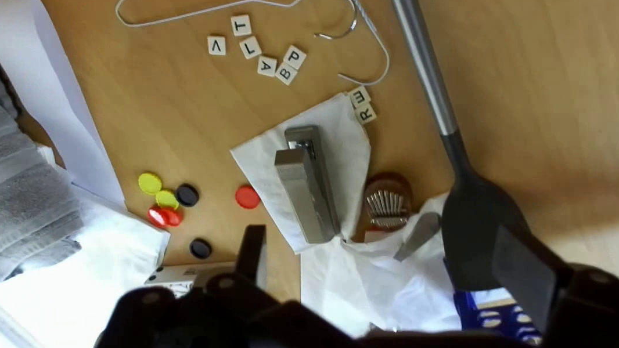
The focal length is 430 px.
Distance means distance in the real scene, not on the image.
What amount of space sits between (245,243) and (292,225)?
41.8cm

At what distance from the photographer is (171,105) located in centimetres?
51.9

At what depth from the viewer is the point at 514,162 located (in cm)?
44.3

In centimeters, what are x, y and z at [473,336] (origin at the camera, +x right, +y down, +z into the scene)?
(3.7, 3.7, 9.6)

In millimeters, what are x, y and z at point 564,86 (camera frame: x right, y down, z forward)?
(234, -80, 399)

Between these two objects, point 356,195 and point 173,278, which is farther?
point 173,278

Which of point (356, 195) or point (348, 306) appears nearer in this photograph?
point (356, 195)

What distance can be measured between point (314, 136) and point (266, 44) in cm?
10.9

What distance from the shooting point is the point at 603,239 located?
456mm

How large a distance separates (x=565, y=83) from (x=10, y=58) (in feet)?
2.010

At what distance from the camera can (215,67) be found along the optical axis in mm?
481

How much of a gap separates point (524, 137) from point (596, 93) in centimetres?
6.9

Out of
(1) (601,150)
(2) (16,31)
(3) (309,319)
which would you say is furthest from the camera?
(2) (16,31)

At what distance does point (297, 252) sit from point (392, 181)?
0.576 feet

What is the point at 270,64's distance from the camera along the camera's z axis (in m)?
0.462

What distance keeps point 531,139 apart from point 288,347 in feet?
1.369

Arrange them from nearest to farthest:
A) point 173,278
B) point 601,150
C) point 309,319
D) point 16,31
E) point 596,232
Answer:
point 309,319 < point 601,150 < point 596,232 < point 16,31 < point 173,278

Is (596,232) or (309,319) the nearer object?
(309,319)

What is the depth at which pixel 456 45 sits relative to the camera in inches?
16.02

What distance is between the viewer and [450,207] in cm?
46.0

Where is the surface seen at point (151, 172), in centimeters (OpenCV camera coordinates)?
(-21.4, -0.2, 57.6)

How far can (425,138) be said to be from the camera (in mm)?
455

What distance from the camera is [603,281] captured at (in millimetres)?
114
